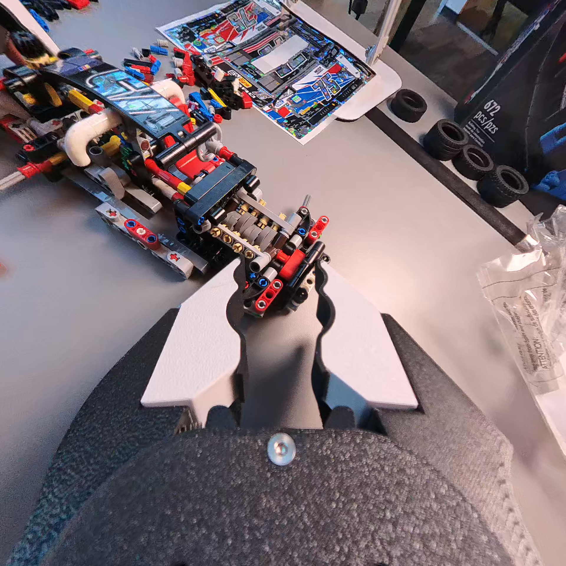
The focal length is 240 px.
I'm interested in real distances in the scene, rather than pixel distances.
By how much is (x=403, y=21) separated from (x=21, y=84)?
83.28 inches

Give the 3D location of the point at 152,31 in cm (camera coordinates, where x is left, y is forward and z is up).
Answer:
(13.9, 25.2, 26.8)

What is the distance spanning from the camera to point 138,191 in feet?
0.526

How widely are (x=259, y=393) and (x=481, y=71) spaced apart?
3.311 metres

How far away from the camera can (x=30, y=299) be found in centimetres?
13.8

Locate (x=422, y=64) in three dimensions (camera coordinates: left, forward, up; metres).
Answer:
(-1.134, 1.926, 1.775)

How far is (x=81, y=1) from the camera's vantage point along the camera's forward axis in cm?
23.6

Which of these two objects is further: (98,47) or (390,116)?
(390,116)

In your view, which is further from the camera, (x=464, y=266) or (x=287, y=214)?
(x=464, y=266)

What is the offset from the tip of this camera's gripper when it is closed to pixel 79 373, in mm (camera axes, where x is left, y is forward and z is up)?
(112, -23, -64)

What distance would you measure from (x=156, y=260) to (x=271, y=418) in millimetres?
127

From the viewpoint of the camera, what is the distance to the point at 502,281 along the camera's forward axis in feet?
0.515

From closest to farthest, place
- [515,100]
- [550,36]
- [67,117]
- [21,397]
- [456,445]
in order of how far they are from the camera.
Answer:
[456,445], [21,397], [67,117], [550,36], [515,100]

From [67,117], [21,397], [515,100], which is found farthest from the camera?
[515,100]

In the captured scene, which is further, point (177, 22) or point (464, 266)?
point (177, 22)

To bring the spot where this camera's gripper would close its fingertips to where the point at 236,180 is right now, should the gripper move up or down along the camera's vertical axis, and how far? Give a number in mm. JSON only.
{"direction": "up", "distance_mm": 44}

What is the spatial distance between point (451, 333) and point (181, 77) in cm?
33.4

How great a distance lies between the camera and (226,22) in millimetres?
279

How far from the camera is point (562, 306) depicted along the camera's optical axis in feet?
0.509

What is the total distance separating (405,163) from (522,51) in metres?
0.156

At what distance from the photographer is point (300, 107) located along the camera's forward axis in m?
0.257

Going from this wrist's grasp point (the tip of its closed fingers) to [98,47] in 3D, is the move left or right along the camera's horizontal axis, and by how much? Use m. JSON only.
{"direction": "left", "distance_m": 0.175}

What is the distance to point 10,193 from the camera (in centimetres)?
15.7

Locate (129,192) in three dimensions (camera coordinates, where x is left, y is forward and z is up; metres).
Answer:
(0.102, 0.158, 0.060)

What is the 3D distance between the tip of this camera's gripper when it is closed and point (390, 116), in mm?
274

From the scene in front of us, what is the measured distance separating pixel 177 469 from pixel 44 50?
23.3cm

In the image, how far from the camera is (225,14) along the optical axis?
0.282 m
